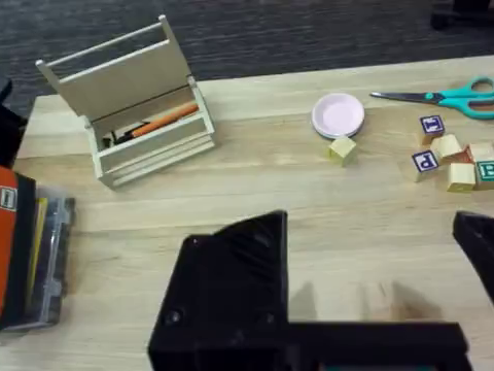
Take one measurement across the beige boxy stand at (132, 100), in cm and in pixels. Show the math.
Real size ≈ 18.0 cm
Endpoints: (85, 120), (190, 77)
Size in the image = sqrt((190 - 85)^2 + (120 - 77)^2) = 113 px
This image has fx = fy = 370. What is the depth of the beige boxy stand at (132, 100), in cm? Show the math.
Depth = focal length * real size / size in the image = 370 * 18.0 / 113 = 58.9 cm
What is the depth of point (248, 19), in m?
2.051
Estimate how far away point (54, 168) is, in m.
0.626
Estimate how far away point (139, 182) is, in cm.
59.4
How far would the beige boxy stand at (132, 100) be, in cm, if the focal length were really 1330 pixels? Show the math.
Depth = focal length * real size / size in the image = 1330 * 18.0 / 113 = 211.9 cm
